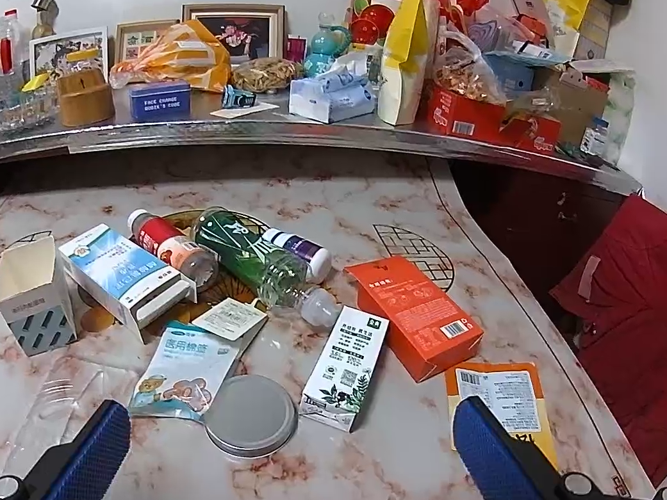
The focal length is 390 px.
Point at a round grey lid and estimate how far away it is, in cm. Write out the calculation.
Position in the image: (252, 416)
Edge pixels: (215, 396), (289, 440)
Size in pixels = √((289 − 215)² + (440 − 396)²) = 86 px
Real size ≈ 8.0 cm
Depth = focal length × real size / size in pixels = 390 × 8.0 / 86 = 36.3 cm
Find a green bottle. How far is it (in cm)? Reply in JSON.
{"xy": [259, 264], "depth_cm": 44.7}
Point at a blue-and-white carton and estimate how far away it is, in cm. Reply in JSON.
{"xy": [131, 280], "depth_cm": 43.0}
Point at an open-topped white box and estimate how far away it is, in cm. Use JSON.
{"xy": [34, 296], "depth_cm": 34.2}
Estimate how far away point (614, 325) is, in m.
0.706
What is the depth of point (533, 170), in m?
0.709
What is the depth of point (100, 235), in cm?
49.7
